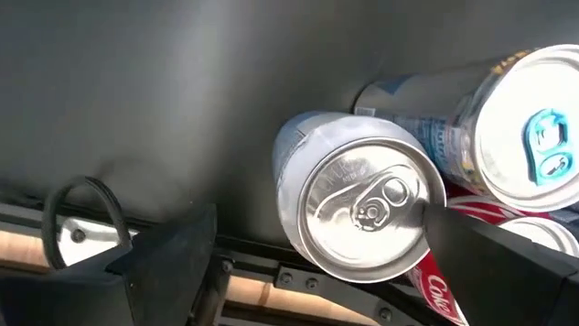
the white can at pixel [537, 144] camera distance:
3.6 inches.
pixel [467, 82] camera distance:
3.9 inches.
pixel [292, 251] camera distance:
9.5 inches.
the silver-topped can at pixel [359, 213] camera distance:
4.1 inches.
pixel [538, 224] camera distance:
4.4 inches.
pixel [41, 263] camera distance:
8.7 inches.
